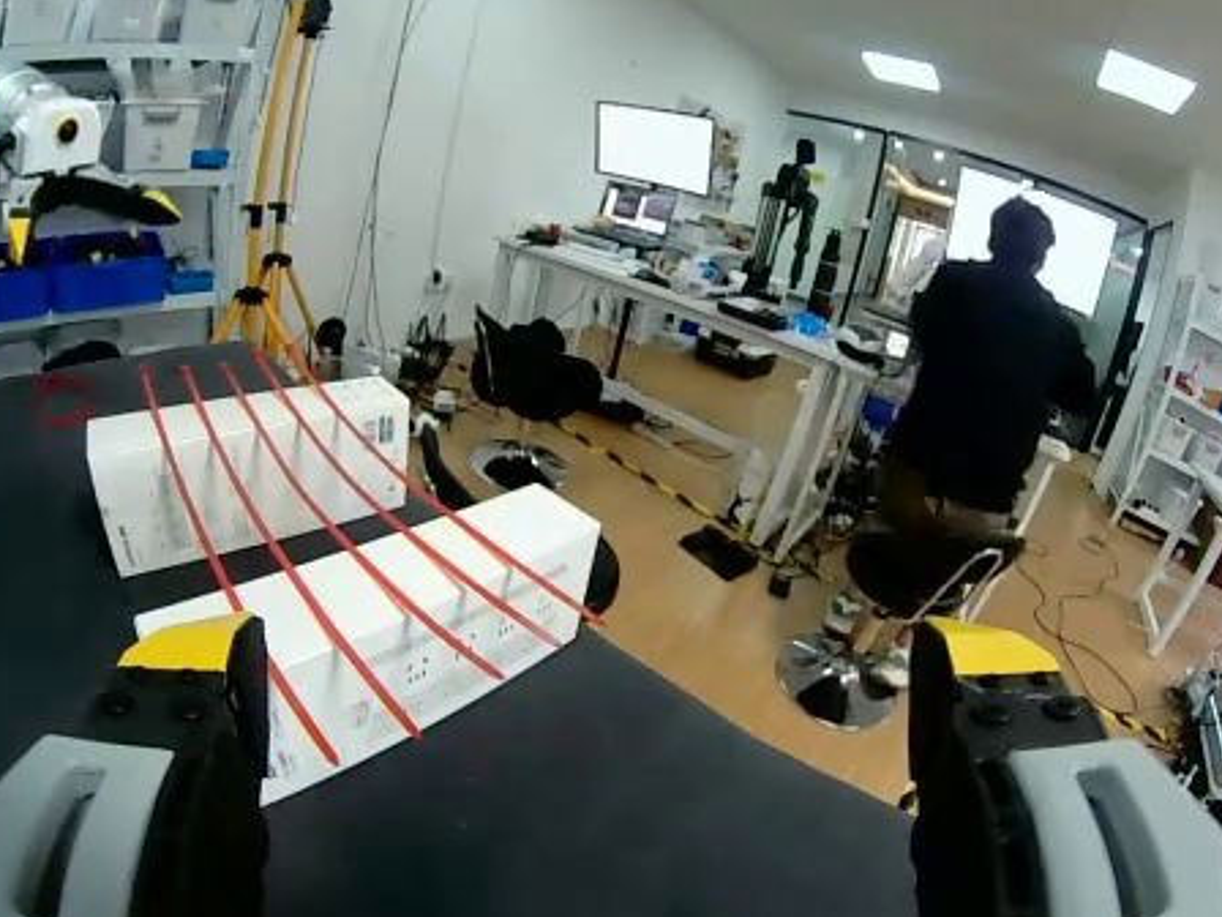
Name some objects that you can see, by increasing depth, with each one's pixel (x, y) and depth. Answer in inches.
white rectangular box: [148, 525], 12.8 in
white rectangular box: [533, 525], 13.7 in
black office chair: [906, 577], 41.1 in
white storage bin: [159, 135], 50.3 in
white desk: [836, 388], 64.6 in
black office chair: [527, 372], 76.1 in
white computer monitor: [658, 148], 94.2 in

